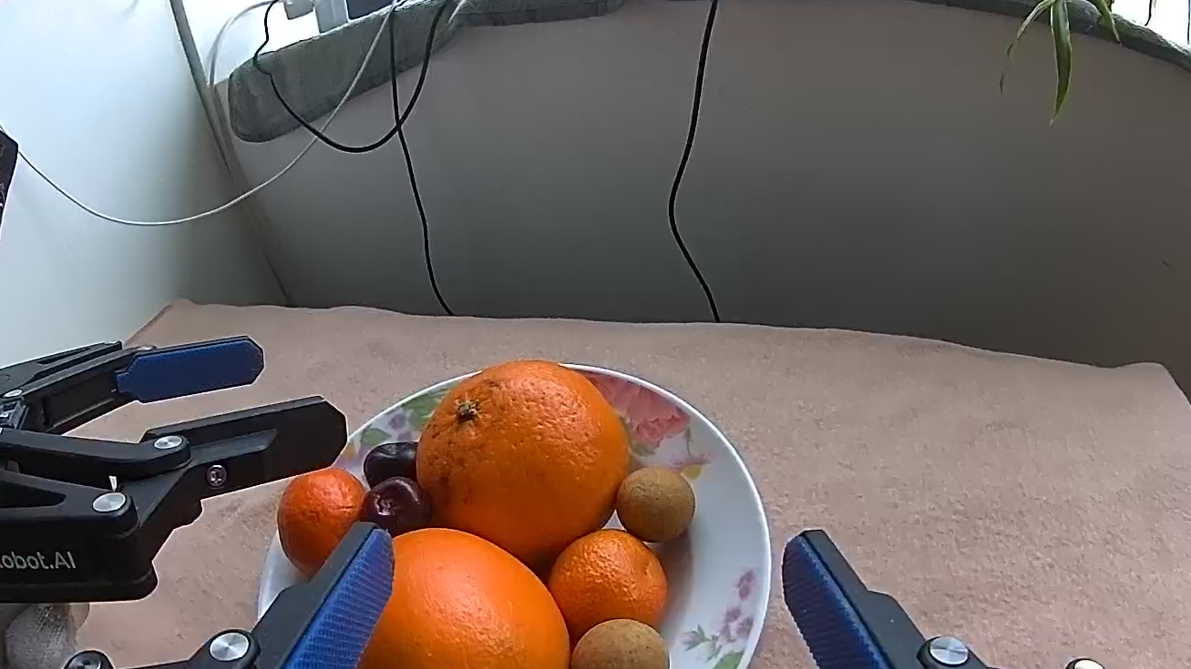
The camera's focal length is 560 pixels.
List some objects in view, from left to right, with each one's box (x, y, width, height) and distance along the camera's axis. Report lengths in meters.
large orange fruit: [277, 466, 89, 111], 0.166 m
dark red grape: [359, 477, 73, 59], 0.167 m
dark red grape: [364, 441, 53, 45], 0.202 m
large orange fruit: [416, 360, 214, 205], 0.166 m
large orange fruit: [548, 529, 120, 112], 0.155 m
brown longan fruit: [616, 467, 79, 75], 0.170 m

